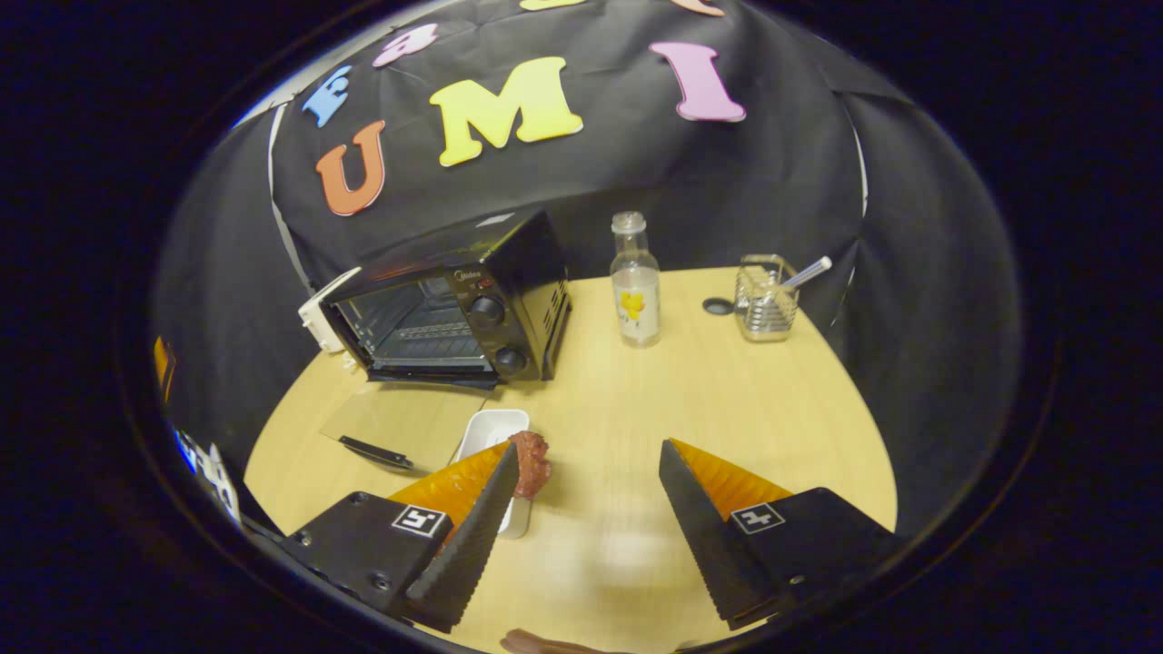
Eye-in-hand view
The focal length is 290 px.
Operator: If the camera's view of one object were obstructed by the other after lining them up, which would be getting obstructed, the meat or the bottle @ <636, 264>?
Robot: the bottle
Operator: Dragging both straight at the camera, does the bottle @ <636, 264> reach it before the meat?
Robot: no
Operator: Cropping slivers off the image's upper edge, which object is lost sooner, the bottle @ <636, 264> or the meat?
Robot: the bottle
